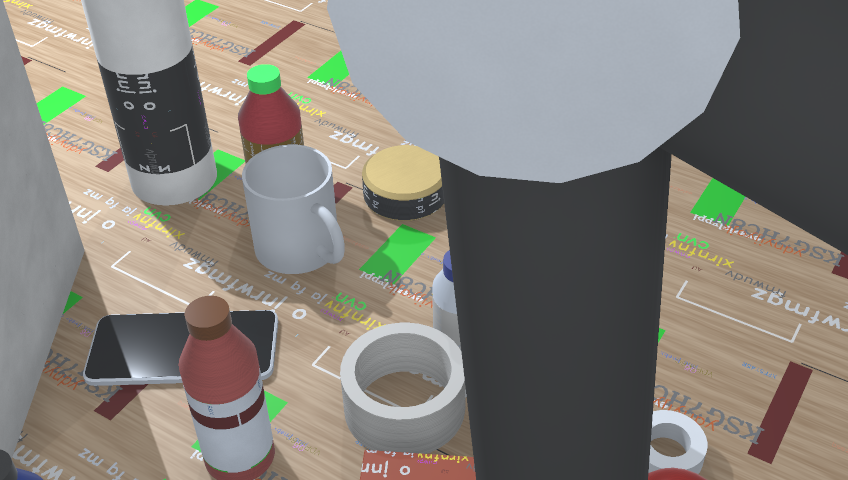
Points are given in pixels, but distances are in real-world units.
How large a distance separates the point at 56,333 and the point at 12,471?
0.907 ft

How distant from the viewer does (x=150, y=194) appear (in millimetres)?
1020

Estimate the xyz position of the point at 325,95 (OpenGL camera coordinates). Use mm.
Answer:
(-112, 165, -1166)

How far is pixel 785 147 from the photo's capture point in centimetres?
30.3

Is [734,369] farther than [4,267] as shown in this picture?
Yes

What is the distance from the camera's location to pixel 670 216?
1003 millimetres

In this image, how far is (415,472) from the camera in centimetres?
75.3

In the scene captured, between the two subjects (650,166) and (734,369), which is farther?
(734,369)

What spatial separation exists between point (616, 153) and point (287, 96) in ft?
2.28

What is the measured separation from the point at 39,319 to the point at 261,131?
255 mm

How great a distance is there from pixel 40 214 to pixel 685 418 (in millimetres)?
559

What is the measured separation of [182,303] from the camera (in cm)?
92.5

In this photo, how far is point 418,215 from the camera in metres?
1.00

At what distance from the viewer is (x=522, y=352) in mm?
383

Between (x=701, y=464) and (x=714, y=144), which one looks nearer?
(x=714, y=144)

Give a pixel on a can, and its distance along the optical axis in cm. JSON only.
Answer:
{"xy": [403, 183], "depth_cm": 99.2}

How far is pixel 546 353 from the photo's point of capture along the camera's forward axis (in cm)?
38.1

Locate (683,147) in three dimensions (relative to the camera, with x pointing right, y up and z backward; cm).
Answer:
(8.1, 2.9, -31.9)
